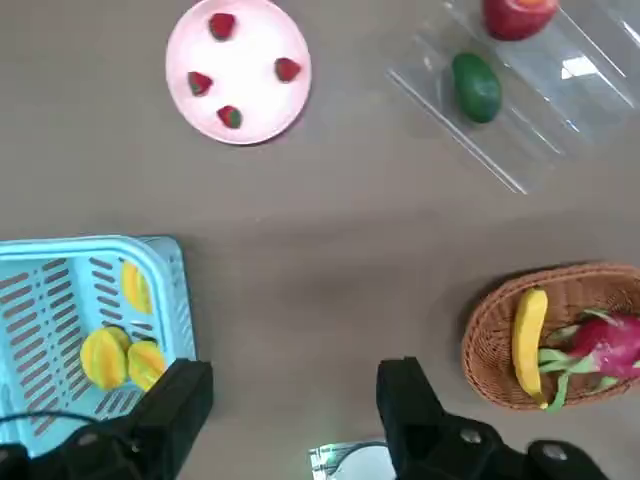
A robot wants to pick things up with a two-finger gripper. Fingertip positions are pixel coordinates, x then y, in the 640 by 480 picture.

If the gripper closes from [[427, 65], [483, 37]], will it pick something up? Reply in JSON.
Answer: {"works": false, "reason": "slips"}

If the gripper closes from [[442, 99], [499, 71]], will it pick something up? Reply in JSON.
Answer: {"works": true}

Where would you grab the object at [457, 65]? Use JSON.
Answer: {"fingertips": [[445, 98], [501, 79]]}

